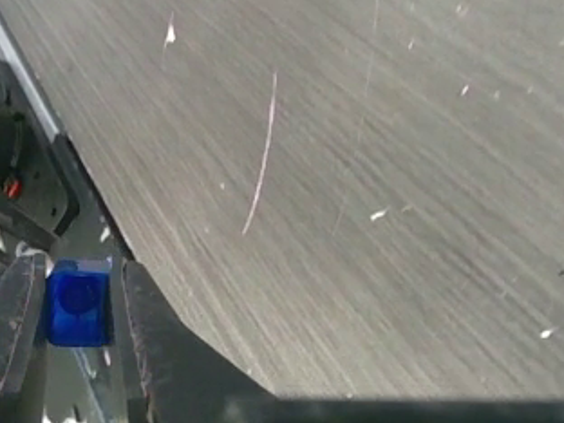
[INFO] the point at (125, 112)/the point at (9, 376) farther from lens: the point at (125, 112)
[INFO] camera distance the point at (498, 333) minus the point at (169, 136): -0.144 m
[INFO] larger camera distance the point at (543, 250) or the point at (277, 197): the point at (277, 197)
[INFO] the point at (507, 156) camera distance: 0.300 m
